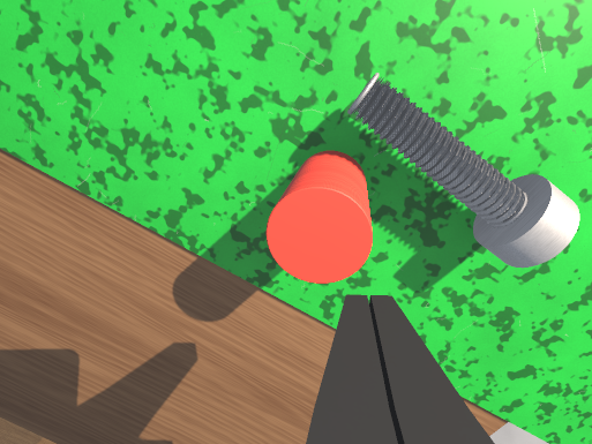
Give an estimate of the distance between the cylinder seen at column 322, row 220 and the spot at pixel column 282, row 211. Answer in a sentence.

The estimated distance from the spot at pixel column 282, row 211 to the cylinder seen at column 322, row 220 is 0.013 metres.

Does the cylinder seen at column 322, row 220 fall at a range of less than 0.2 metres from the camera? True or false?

True

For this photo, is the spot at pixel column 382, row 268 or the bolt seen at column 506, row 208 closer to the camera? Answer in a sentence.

In this photo, of the spot at pixel column 382, row 268 and the bolt seen at column 506, row 208, the one closer to the camera is the bolt seen at column 506, row 208.

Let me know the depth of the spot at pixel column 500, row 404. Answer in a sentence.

The depth of the spot at pixel column 500, row 404 is 0.195 metres.

